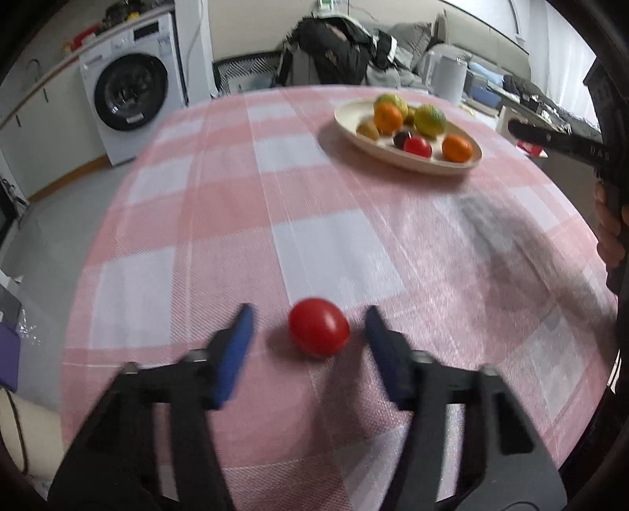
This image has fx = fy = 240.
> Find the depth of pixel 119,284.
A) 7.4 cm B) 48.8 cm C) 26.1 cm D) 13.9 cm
D
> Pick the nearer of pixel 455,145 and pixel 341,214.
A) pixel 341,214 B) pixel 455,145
A
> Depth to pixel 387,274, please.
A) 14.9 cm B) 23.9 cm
A
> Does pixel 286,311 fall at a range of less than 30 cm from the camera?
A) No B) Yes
B
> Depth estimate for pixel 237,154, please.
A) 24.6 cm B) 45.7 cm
A
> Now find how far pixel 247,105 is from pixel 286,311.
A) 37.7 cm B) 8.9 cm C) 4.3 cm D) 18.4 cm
A
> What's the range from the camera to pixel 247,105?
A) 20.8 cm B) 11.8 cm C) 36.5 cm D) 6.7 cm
C
